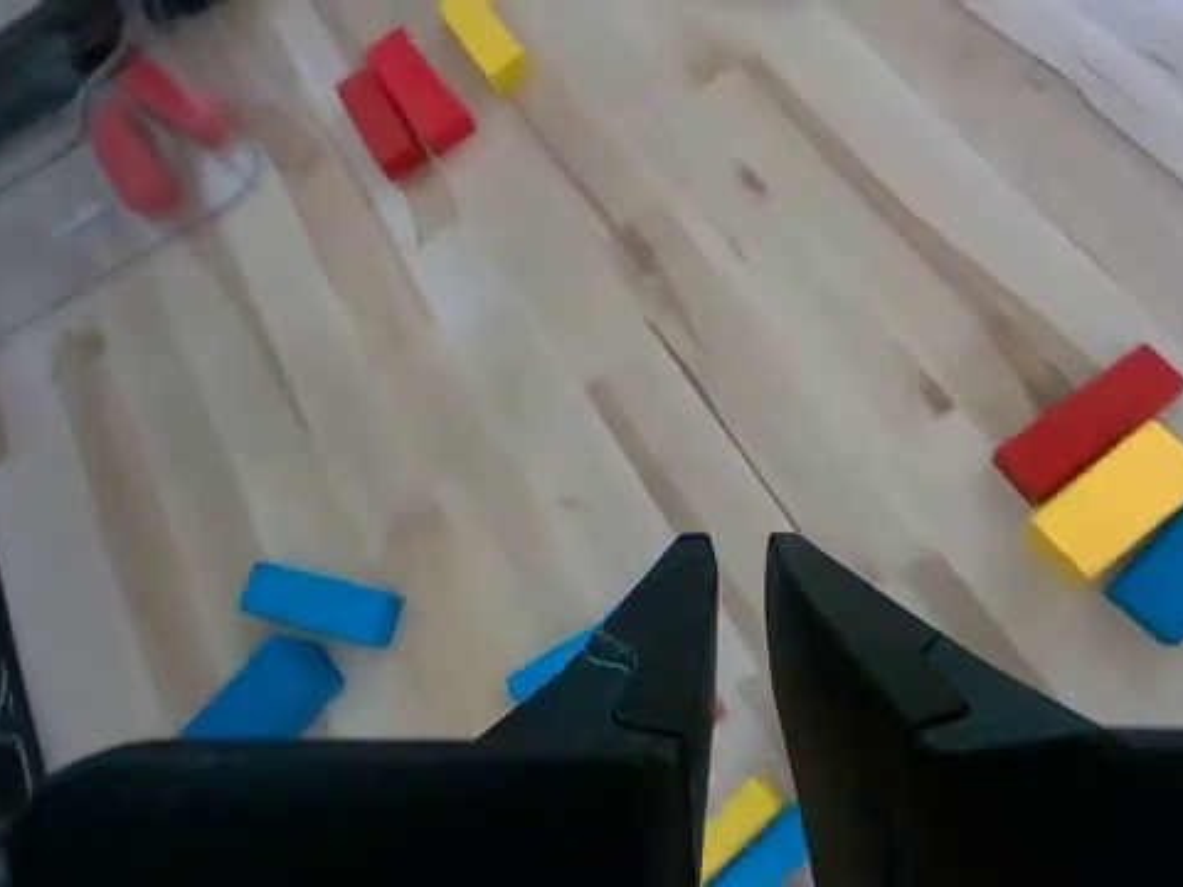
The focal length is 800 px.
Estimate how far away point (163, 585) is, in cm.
40.2
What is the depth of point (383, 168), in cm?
44.5
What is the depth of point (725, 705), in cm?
32.5
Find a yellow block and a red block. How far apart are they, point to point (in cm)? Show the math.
Yellow block: pixel (1144, 479), depth ≈ 29.0 cm
Red block: pixel (1134, 390), depth ≈ 31.7 cm
Offset in the image plane ≈ 3.6 cm
Depth offset = 31.7 − 29.0 = 2.7 cm
Total distance = √(offset in the image plane² + depth offset²) = √(3.6² + 2.7²) = 4.5 cm
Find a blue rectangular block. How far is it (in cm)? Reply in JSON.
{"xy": [333, 607], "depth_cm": 36.2}
